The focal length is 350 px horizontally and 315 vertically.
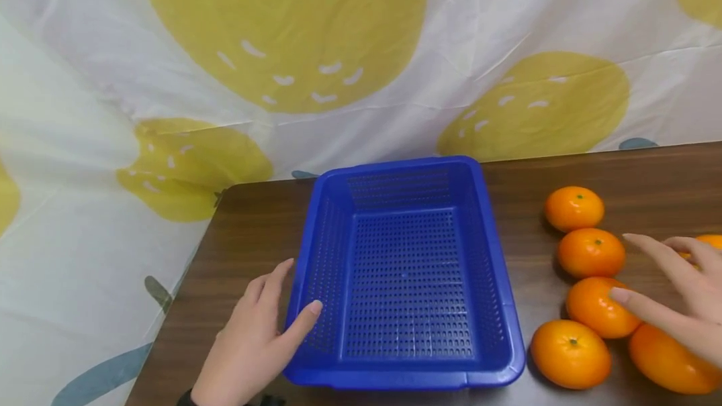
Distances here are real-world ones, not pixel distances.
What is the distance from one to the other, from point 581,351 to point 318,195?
0.404 meters

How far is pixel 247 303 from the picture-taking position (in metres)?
0.382

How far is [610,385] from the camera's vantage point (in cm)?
39.6

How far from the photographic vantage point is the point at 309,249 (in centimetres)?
49.4

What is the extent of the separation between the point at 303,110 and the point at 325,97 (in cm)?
4.5

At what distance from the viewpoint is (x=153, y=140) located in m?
0.573

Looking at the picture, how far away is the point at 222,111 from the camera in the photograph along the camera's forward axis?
0.547 meters

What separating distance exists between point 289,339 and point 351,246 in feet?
0.822

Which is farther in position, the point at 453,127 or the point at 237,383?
the point at 453,127

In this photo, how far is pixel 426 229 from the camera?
58.6 centimetres

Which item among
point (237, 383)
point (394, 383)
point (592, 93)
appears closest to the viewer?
point (237, 383)

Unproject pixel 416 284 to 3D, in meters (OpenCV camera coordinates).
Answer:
(0.086, 0.136, 0.531)

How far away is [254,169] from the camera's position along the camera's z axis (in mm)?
714

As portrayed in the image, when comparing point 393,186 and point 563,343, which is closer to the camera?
point 563,343

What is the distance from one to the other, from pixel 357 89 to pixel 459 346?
41.7 centimetres

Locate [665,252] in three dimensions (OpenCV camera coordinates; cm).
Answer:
(27.8, 5.0, 30.7)

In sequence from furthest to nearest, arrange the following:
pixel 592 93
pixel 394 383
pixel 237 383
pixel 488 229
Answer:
pixel 592 93
pixel 488 229
pixel 394 383
pixel 237 383

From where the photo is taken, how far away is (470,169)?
0.514 m

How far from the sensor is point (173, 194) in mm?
650

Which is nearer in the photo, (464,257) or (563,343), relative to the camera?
(563,343)

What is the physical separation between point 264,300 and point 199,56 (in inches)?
14.21

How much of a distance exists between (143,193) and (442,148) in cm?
52.5

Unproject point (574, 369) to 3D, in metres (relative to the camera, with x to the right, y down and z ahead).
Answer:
(0.228, 0.196, 0.370)
